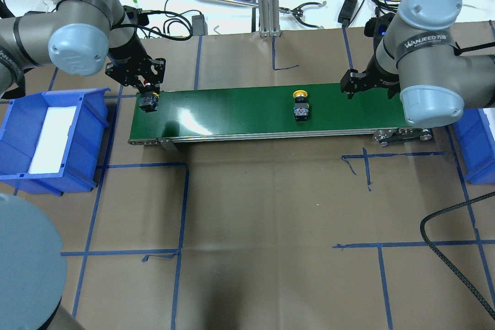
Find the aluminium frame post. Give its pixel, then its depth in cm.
(269, 9), 97.1 cm
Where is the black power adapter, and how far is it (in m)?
(348, 8), 1.207 m
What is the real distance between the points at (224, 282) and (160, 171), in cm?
35.2
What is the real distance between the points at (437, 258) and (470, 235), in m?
0.103
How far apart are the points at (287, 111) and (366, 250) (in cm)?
40.8
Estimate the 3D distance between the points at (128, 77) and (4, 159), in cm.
40.4
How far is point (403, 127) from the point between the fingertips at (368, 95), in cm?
16.1
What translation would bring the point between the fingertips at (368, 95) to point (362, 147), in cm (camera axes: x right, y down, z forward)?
2.8, 11.5, 13.8
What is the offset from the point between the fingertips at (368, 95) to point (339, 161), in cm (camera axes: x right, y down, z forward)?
-3.7, 15.2, 12.9
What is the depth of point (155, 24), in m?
1.234
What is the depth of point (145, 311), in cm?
74.3
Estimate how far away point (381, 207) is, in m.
0.814
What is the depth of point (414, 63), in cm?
44.3
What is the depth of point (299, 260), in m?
0.771
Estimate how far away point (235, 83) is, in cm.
99.4
